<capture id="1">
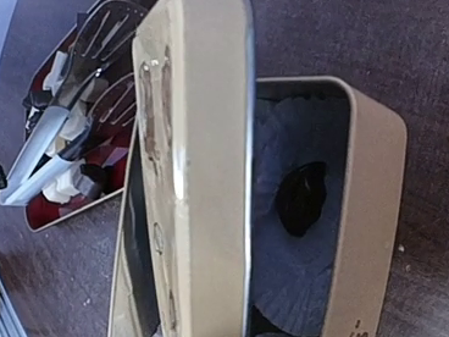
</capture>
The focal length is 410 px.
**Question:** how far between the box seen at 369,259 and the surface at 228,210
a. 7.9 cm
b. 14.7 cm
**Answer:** a.

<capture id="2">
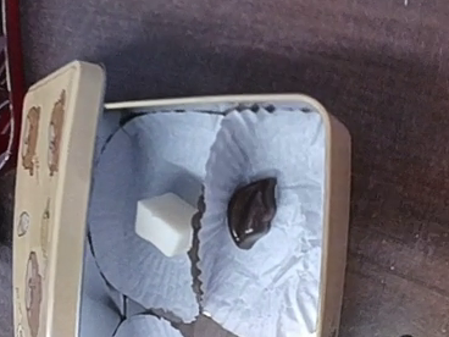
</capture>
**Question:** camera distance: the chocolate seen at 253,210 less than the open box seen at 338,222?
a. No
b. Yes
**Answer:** a.

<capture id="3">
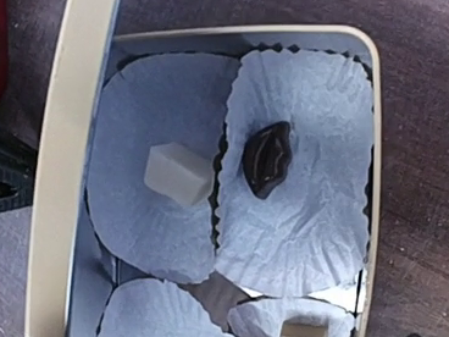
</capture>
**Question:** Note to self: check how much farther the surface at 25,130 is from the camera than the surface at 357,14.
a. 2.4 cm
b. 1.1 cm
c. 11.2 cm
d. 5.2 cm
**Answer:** d.

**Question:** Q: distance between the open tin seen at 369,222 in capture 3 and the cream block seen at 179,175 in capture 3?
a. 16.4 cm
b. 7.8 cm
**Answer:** b.

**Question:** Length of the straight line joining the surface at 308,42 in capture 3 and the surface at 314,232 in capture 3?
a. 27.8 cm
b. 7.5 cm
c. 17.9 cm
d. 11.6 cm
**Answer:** b.

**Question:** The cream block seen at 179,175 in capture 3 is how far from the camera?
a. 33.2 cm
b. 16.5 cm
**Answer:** b.

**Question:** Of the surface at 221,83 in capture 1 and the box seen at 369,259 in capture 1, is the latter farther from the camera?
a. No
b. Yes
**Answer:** b.

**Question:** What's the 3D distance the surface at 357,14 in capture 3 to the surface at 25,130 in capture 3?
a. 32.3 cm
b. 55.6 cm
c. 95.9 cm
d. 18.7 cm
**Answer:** d.

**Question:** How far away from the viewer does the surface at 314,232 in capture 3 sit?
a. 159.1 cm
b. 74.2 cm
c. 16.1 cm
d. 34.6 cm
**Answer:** c.

